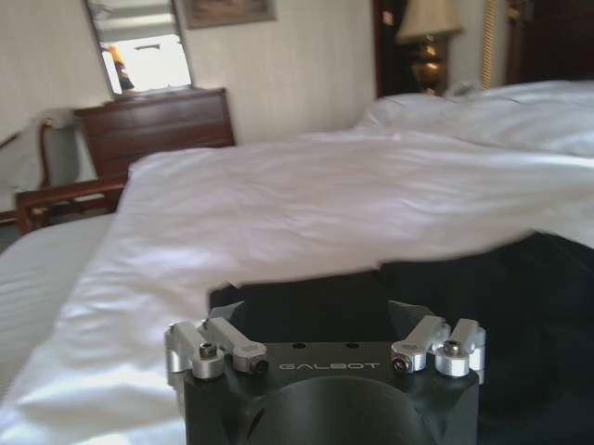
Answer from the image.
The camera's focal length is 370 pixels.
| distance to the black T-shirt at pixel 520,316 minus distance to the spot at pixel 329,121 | -3.39 m. |
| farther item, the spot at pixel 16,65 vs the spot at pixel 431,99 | The spot at pixel 16,65. |
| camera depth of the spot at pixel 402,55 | 3.55 m. |
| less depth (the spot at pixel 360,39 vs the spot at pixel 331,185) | The spot at pixel 331,185. |
